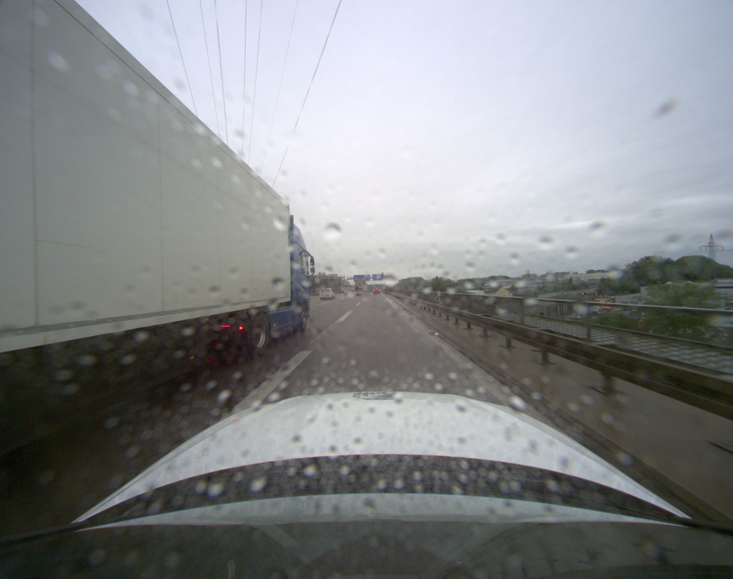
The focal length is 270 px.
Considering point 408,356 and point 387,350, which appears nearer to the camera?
point 408,356

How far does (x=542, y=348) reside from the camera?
4320mm

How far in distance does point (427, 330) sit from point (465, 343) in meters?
2.78

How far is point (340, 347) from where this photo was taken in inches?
290

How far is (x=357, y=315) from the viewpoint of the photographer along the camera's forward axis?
53.1 ft

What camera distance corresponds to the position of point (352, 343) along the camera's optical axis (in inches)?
308

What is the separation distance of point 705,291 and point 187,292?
128 ft

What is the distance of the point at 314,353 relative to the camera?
260 inches

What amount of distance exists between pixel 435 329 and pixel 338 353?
14.6 feet

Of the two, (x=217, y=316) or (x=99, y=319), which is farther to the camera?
(x=217, y=316)

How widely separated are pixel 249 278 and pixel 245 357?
1687mm

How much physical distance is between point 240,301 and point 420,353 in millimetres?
3986

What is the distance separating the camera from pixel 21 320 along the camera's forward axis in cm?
189

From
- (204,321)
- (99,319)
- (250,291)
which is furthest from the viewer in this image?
(250,291)

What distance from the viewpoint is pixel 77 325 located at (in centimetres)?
233

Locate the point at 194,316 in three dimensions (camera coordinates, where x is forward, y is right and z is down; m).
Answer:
(3.85, -2.48, 0.39)

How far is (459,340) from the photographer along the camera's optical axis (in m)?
7.32

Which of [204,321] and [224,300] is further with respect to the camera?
[224,300]

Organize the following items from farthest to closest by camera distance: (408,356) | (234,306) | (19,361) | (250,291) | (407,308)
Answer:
(407,308) → (408,356) → (250,291) → (234,306) → (19,361)

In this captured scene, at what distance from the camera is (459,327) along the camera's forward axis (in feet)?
30.5

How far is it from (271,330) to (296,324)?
2177mm

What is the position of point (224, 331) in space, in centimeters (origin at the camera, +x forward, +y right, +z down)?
(443, -237, 70)

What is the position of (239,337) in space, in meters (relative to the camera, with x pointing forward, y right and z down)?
(4.64, -2.24, 0.82)
